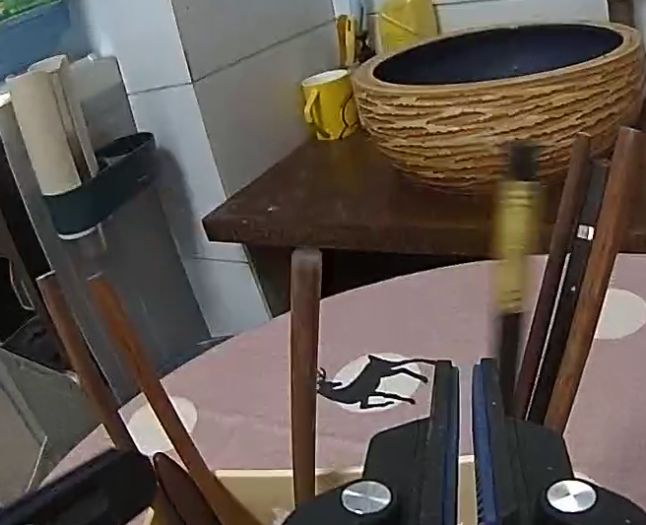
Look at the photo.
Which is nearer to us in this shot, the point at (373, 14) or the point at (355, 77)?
the point at (355, 77)
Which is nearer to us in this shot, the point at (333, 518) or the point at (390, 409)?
the point at (333, 518)
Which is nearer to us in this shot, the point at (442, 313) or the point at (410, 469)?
the point at (410, 469)
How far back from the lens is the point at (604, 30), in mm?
roughly 727 millimeters
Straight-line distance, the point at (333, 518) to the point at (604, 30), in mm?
roughly 831 millimeters
